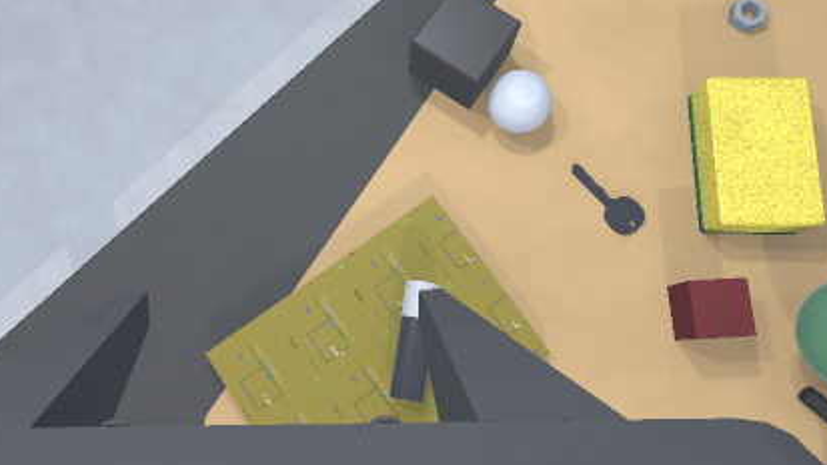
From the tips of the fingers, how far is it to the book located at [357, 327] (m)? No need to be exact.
0.29 metres
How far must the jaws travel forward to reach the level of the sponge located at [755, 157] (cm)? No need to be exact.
27 centimetres
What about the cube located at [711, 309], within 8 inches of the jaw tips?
nope
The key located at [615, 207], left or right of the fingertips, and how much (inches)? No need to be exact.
right 8 inches
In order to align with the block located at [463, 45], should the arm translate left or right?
right
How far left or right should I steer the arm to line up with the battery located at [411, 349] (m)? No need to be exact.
right 0.06 metres
